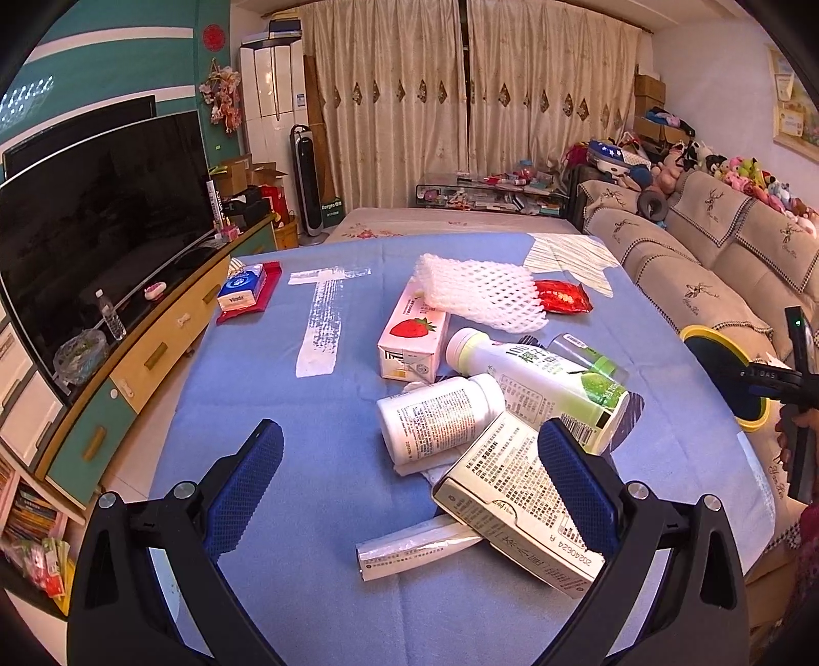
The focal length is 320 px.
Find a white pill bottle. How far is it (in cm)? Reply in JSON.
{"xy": [440, 416], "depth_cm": 19.3}
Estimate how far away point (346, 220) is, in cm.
230.8
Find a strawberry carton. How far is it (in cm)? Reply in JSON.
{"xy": [412, 335], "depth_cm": 26.6}
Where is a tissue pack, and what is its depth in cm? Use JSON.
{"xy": [241, 289], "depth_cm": 36.1}
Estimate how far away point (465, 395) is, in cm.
20.1
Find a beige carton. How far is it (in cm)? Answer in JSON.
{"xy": [517, 502], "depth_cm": 13.8}
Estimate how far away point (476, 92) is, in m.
2.06
